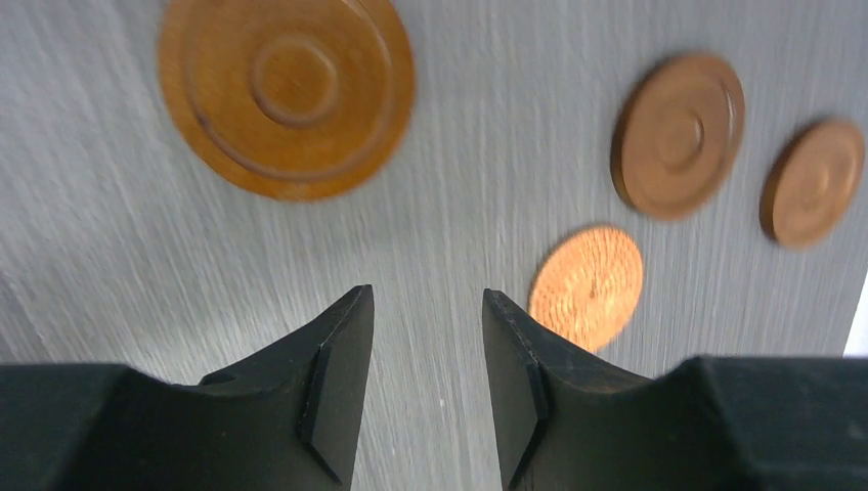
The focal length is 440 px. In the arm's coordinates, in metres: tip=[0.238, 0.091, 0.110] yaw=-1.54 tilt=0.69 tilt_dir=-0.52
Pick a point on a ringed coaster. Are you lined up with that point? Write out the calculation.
Ringed coaster: at (812, 184)
Going straight down, the gripper lands at: (352, 230)
Gap right in the image ≈ 0.383 m
Gap up in the image ≈ 0.004 m
Image right, in the arm's axes = (cos(yaw), sin(yaw)) = (cos(-1.54), sin(-1.54)) = (0.031, -1.000)
Image up, in the arm's axes = (-sin(yaw), cos(yaw)) = (1.000, 0.031)
Move = gap right * image right + gap up * image up = 0.383 * (0.031, -1.000) + 0.004 * (1.000, 0.031) = (0.016, -0.383) m
Target = tip + move = (0.238, 0.091) + (0.016, -0.383) = (0.254, -0.292) m
Distance to move = sqrt(0.016^2 + (-0.383)^2) = 0.383 m
Lined up (within 0.02 m)? 0.383 >= 0.02, so no
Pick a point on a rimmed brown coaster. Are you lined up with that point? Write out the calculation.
Rimmed brown coaster: at (288, 81)
Going straight down, the gripper lands at: (352, 230)
Gap right in the image ≈ -0.028 m
Gap up in the image ≈ 0.074 m
Image right, in the arm's axes = (cos(yaw), sin(yaw)) = (cos(-1.54), sin(-1.54)) = (0.031, -1.000)
Image up, in the arm's axes = (-sin(yaw), cos(yaw)) = (1.000, 0.031)
Move = gap right * image right + gap up * image up = -0.028 * (0.031, -1.000) + 0.074 * (1.000, 0.031) = (0.073, 0.030) m
Target = tip + move = (0.238, 0.091) + (0.073, 0.030) = (0.311, 0.121) m
Distance to move = sqrt(0.073^2 + 0.030^2) = 0.079 m
Lined up (within 0.02 m)? 0.079 >= 0.02, so no
